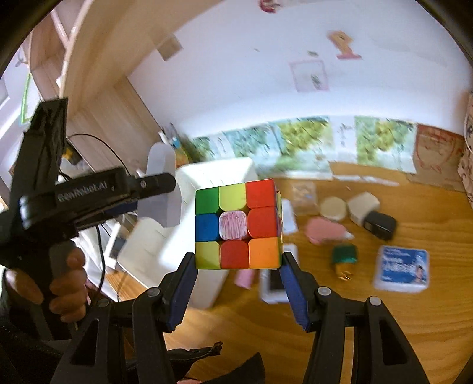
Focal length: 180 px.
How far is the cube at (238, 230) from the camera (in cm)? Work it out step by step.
Actual span ≈ 5.2 cm
Edges: (238, 184), (238, 269)
Apparent span = 269 - 184 = 85 px
Distance = focal length * actual span / apparent span = 180 * 5.2 / 85 = 11.0 cm
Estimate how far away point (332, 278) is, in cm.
23.6
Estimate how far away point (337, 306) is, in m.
0.06
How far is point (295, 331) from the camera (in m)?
0.21
